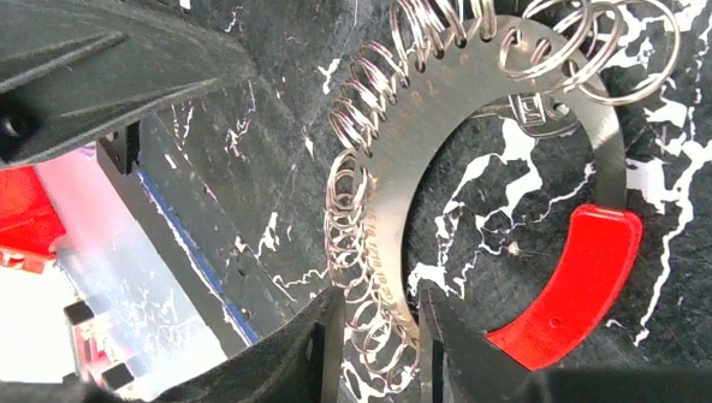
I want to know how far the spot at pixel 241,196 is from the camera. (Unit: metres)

0.279 metres

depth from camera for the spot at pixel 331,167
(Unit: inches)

8.3 inches

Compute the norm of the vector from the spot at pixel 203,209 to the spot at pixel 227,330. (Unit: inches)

3.4 inches

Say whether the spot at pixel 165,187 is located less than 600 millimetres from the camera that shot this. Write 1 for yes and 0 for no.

1

